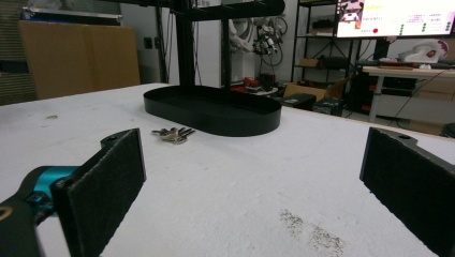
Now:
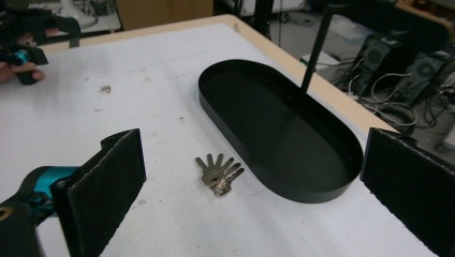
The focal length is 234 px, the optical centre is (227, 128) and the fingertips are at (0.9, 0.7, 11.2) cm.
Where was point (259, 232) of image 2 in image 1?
[219, 152]
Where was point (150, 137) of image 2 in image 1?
[106, 130]
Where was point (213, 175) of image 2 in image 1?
[169, 135]
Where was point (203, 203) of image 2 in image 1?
[164, 149]
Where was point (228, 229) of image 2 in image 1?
[191, 155]
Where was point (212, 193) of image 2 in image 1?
[171, 144]
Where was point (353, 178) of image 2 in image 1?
[280, 108]
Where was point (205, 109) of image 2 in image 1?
[152, 113]
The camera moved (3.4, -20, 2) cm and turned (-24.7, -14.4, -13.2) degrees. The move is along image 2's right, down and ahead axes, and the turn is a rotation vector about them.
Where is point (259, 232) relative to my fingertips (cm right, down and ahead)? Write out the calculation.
Same point in image 1: (219, 152)
Lens distortion: small
With the camera's turn undone = (219, 152) rotated by (24.7, 14.4, 13.2) degrees = (287, 52)
Shift in y = 52 - 232 = -180 px
Pixels from centre = 52 - 128 = -76 px
Depth = (focal length * move down - pixels from centre * move ahead) / shift = (234 * (-20) - (-76) * 2) / (-180) = (-4680 - (-152)) / (-180) = -4528 / (-180) = 25.2 cm
Right of the camera: about 3.5 cm
Down from the camera: about 11.4 cm
From the fingertips = (right, down, depth) - fingertips = (3.5, 11.4, 25.2) - (0.9, 0.7, 11.2) = (2.6, 10.7, 14.0) cm
Between the fingers? no
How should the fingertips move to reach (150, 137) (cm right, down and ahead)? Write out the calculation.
Same point in image 1: (106, 130)
Lens distortion: small
With the camera's turn undone = (106, 130) rotated by (24.7, 14.4, 13.2) degrees = (179, 5)
Shift in y = 5 - 137 = -132 px
Pixels from centre = 5 - 128 = -123 px
Depth = (focal length * move down - pixels from centre * move ahead) / shift = (234 * (-20) - (-123) * 2) / (-132) = (-4680 - (-246)) / (-132) = -4434 / (-132) = 33.6 cm
Right of the camera = (x - centre x) * depth / focal length = (150 - 227) * 33.6 / 234 = -11.1 cm
Down from the camera = (y - centre y) * depth / focal length = (137 - 128) * 33.6 / 234 = 1.3 cm
From the fingertips = (right, down, depth) - fingertips = (-11.1, 1.3, 33.6) - (0.9, 0.7, 11.2) = (-12.0, 0.6, 22.4) cm
Between the fingers? no
